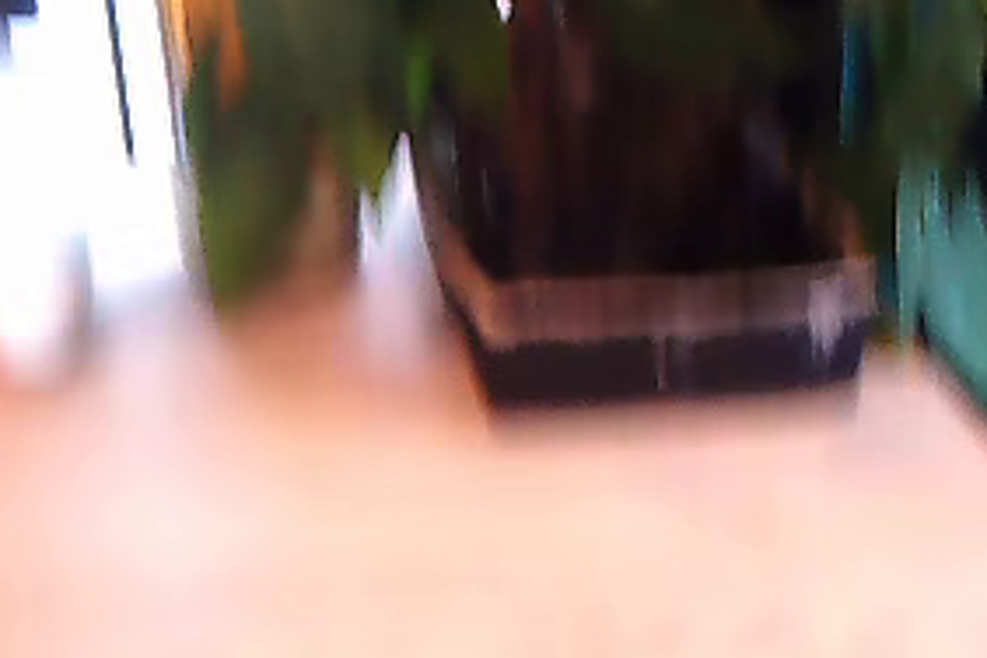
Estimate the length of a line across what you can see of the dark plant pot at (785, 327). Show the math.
Actual size ≈ 13.4 cm
Edge pixels: (434, 271), (866, 336)
Size in pixels = √((866 - 434)² + (336 - 271)²) = 437 px
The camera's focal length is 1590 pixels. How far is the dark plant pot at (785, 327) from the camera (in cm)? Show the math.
Depth = focal length × actual size / size in pixels = 1590 × 13.4 / 437 = 48.8 cm
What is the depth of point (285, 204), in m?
0.522
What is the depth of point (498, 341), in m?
0.453
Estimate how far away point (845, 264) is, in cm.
49.2
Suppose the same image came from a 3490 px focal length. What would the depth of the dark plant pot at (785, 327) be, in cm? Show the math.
Depth = focal length × actual size / size in pixels = 3490 × 13.4 / 437 = 107.0 cm
